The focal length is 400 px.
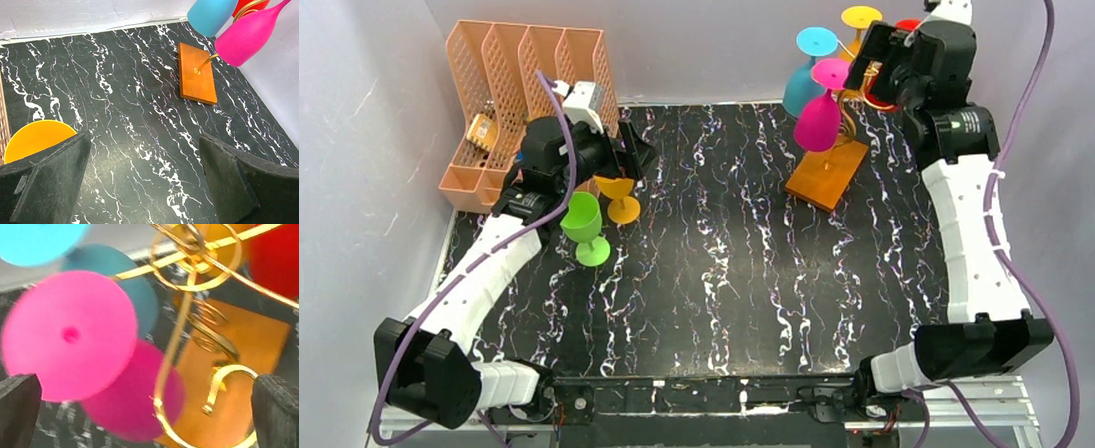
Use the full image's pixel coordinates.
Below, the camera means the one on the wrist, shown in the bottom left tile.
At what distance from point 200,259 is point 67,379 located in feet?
0.359

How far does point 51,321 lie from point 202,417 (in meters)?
0.328

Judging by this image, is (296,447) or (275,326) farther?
(275,326)

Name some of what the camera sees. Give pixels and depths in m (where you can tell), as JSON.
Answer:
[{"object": "pink glass", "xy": [71, 349]}, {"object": "gold curls", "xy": [193, 252], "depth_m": 0.244}]

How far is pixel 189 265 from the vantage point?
0.828 feet

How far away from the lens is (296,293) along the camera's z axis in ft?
1.185

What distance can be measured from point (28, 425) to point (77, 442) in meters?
0.433

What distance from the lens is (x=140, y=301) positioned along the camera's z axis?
1.144 ft

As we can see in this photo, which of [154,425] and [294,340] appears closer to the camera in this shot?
[154,425]

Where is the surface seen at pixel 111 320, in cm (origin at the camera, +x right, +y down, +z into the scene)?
(-2.0, -0.8, 21.4)

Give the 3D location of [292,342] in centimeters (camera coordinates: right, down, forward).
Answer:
(19.5, 0.8, 53.6)

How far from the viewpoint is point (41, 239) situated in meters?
0.253

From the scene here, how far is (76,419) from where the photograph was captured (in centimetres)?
56.7

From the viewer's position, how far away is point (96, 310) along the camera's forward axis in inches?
8.59

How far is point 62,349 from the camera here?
0.216 m

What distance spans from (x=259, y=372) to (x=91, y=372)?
35.2 centimetres

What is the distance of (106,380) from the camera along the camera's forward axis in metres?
0.202
